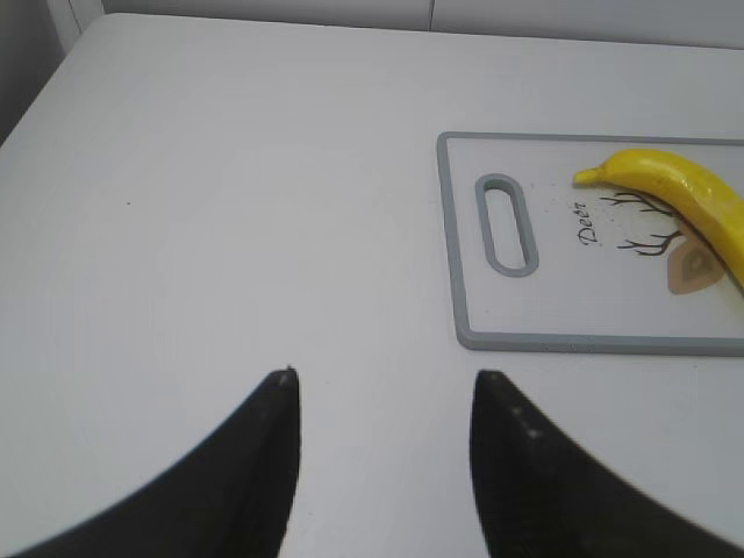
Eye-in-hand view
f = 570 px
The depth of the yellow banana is 441 millimetres.
